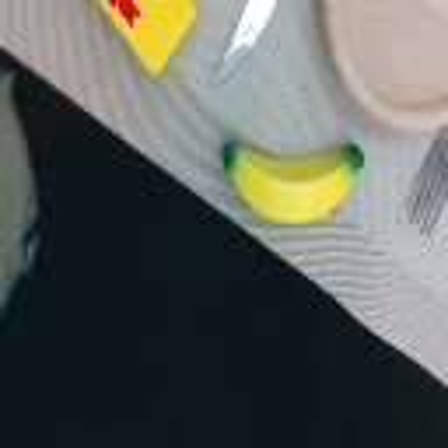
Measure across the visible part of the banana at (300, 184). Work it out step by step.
True span ~ 7.3 cm
Opposite edges: (235, 183), (347, 186)
Span in the image = sqrt((347 - 235)**2 + (186 - 183)**2) = 112 px
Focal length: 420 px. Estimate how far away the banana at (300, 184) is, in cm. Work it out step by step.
Depth = focal length * true span / span in the image = 420 * 7.3 / 112 = 27.4 cm
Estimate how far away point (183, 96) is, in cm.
27.2
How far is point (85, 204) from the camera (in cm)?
29.1
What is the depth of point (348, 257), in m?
0.307
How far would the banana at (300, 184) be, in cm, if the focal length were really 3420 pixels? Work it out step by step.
Depth = focal length * true span / span in the image = 3420 * 7.3 / 112 = 222.9 cm
